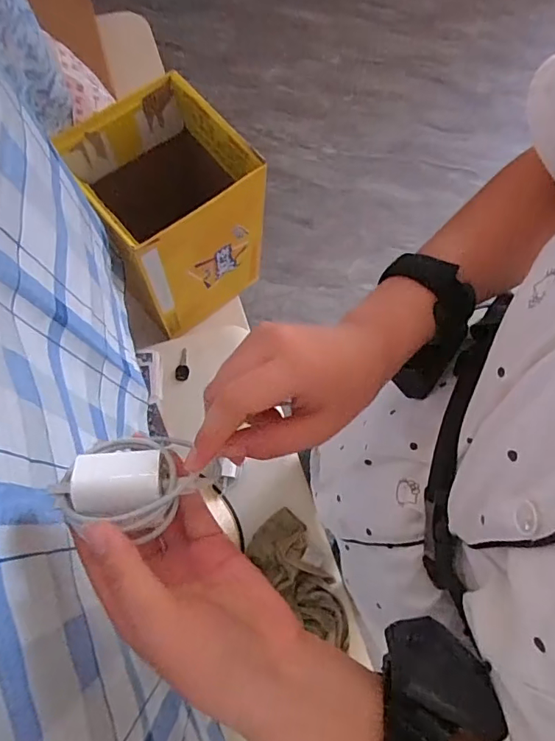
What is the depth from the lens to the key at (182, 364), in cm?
82.7
